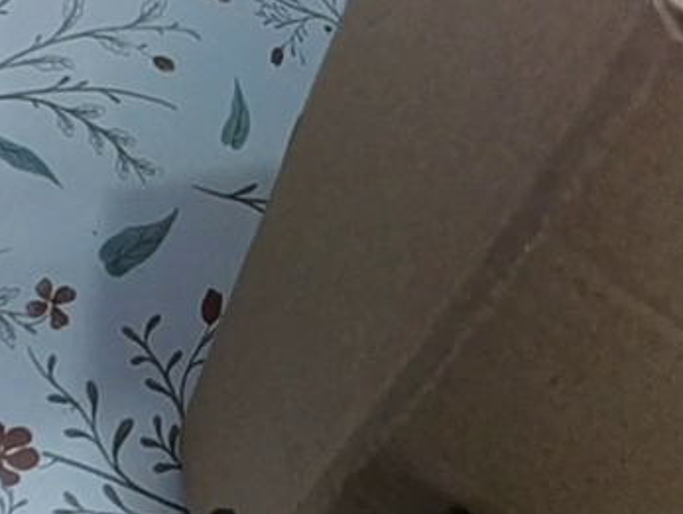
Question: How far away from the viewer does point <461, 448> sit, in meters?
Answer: The camera is 0.088m from point <461, 448>.

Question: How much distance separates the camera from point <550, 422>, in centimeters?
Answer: About 8.1cm from the camera.

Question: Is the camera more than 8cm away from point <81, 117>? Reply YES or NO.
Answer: YES

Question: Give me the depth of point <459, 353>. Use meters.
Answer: The camera is 0.081m from point <459, 353>.

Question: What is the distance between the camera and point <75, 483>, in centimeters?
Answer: Close to 18.2cm.

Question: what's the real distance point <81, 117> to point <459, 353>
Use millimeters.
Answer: They're about 162mm apart.

